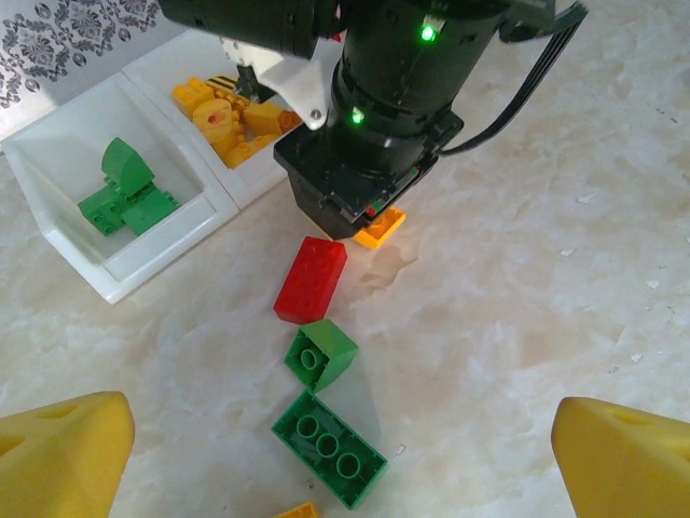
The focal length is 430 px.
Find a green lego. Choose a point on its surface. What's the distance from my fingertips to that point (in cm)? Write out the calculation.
Where the fingertips would meet: pixel (341, 417), depth ≈ 9.4 cm
Green lego: pixel (343, 461), depth ≈ 23.6 cm
Ahead = object depth − fingertip depth = 23.6 − 9.4 = 14.2 cm
Right of the fingertips ≈ 0.2 cm
Down from the fingertips ≈ 7.7 cm
Distance = √(ahead² + right² + down²) = √(14.2² + 0.2² + 7.7²) = 16.2 cm
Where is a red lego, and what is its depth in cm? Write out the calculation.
Pixel: (303, 301)
Edges: (294, 322), (327, 241)
Size in pixels = √((327 − 294)² + (322 − 241)²) = 87 px
Actual size ≈ 6.4 cm
Distance from the camera = focal length × actual size ÷ size in pixels = 430 × 6.4 ÷ 87 = 31.6 cm
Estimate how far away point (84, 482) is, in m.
0.079
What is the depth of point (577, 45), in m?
0.414
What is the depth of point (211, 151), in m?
0.326
